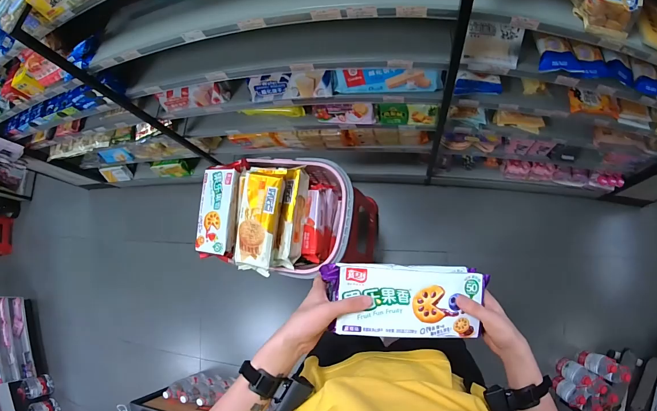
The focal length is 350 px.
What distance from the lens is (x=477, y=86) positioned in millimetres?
833

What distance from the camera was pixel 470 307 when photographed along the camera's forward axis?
467 mm

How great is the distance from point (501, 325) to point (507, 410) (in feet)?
0.491

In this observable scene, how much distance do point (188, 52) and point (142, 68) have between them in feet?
0.528

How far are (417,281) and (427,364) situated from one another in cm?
14.2

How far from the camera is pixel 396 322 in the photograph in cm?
48.6

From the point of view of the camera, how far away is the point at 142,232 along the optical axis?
6.234 ft

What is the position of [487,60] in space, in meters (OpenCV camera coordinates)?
(0.346, -0.332, 0.684)

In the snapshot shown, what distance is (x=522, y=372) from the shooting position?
432mm

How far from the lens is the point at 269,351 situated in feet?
1.495

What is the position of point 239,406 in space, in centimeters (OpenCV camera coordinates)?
(-12.9, 27.5, 42.4)

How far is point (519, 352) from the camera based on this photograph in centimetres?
44.0

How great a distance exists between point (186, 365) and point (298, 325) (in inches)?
60.51

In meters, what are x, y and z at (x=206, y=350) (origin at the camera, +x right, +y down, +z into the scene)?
(-0.651, 0.738, 1.655)

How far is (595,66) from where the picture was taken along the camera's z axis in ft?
1.976

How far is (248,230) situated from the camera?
865 mm

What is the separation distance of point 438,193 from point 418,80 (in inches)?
33.58

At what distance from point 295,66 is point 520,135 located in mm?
776
